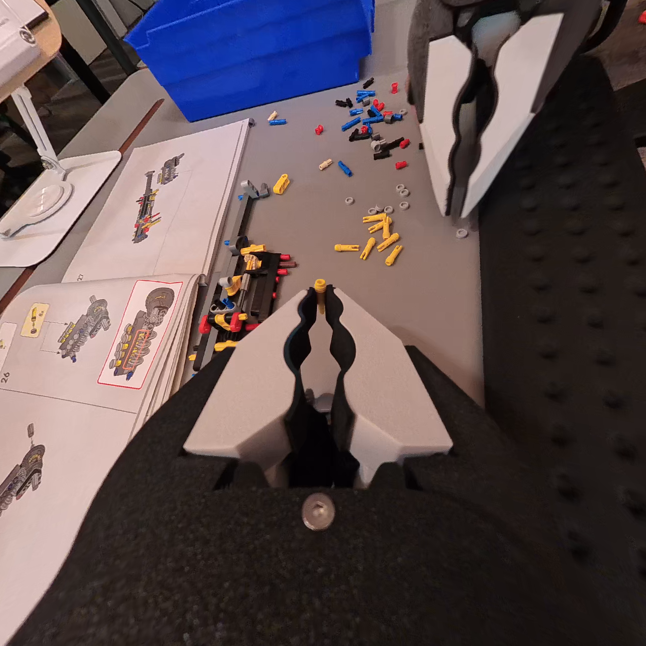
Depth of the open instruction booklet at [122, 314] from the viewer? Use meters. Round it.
0.25 meters

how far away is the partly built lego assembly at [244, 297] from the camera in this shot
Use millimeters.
239 millimeters

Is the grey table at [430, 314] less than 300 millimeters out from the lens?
Yes

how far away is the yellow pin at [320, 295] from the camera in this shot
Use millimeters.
138 millimeters

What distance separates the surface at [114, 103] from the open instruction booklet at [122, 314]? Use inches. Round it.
22 inches

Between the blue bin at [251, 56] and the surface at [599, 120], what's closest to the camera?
The surface at [599, 120]

